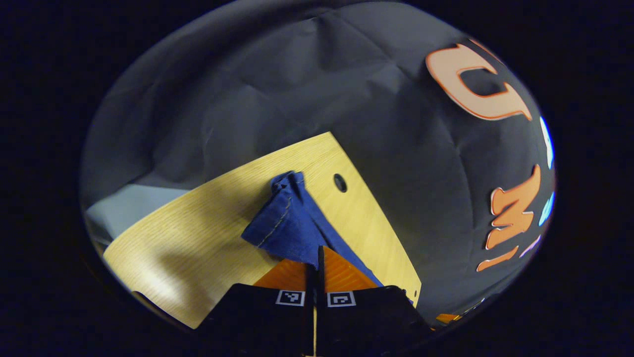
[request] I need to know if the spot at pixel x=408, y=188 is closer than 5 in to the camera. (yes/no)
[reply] No.
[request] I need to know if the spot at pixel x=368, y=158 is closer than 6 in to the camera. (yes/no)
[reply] No.
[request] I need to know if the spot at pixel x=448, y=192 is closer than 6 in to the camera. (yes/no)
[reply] No.
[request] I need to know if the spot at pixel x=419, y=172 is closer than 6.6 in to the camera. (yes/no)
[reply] No.
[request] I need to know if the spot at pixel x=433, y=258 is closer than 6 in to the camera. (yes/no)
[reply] No.
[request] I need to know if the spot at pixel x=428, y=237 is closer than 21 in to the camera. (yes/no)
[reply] Yes.
